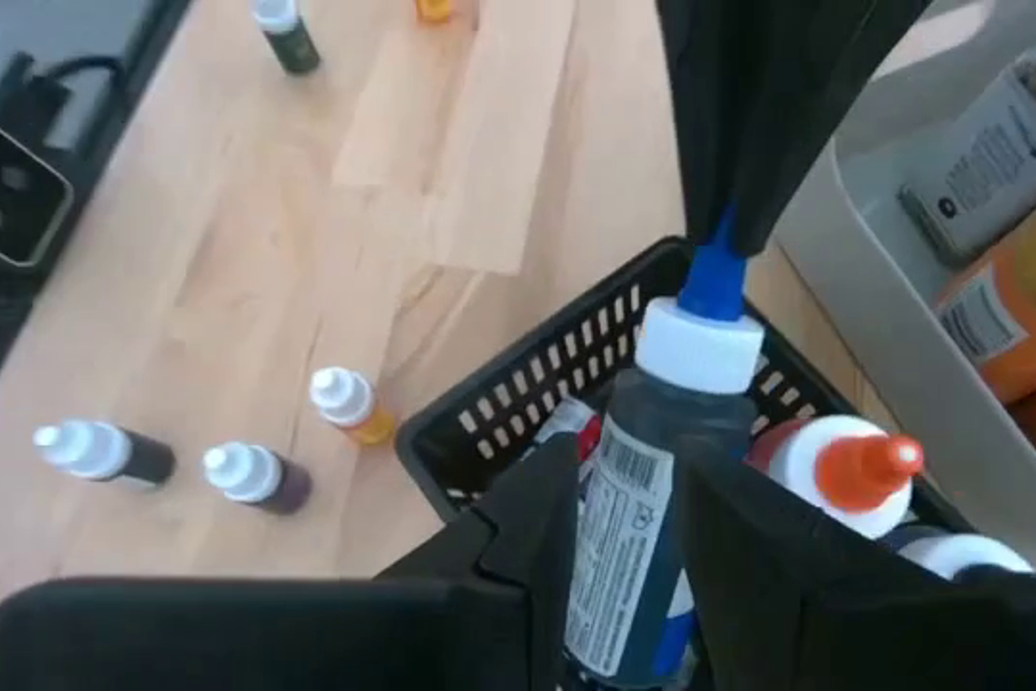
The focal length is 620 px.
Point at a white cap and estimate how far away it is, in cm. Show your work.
Position in the image: (697, 352)
Edge pixels: (641, 334), (757, 362)
Apparent span = sqrt((757 - 641)^2 + (362 - 334)^2) = 119 px
True span ≈ 2.6 cm
Depth = focal length * true span / apparent span = 620 * 2.6 / 119 = 13.5 cm
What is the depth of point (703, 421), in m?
0.132
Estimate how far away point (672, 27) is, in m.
0.120
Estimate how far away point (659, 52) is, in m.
0.303
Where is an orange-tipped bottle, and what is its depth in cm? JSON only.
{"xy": [835, 459], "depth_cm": 12.6}
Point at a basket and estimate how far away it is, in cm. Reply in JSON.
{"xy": [463, 440], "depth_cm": 19.2}
